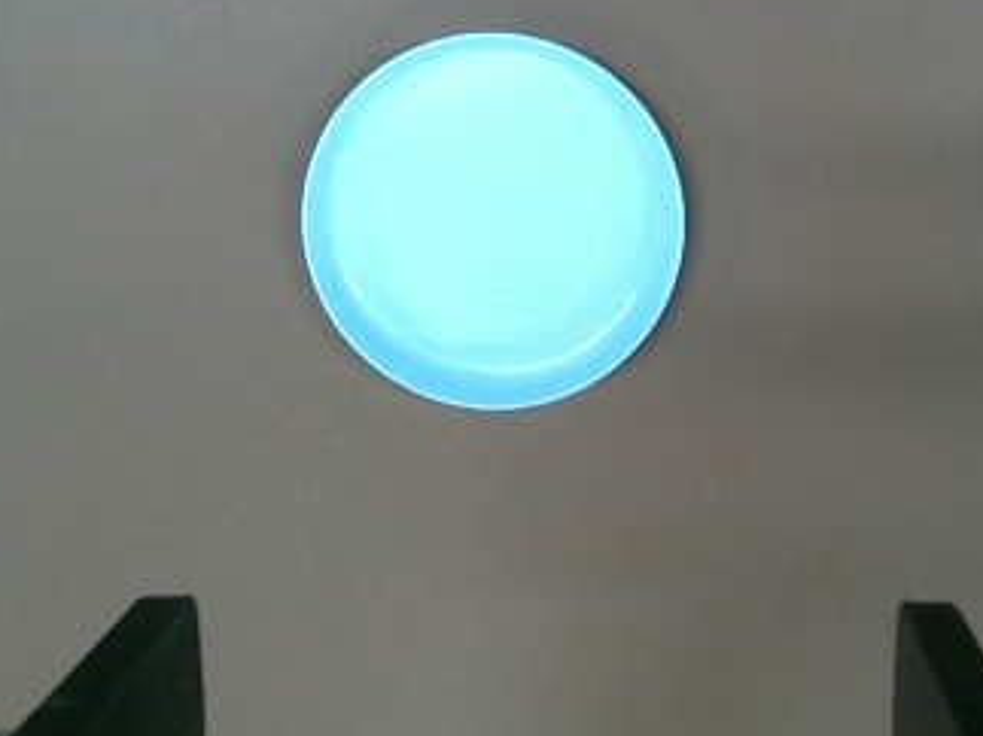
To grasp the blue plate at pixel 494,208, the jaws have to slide left.
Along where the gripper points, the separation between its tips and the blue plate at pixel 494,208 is 0.43 m.
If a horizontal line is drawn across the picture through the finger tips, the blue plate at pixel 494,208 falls above it.
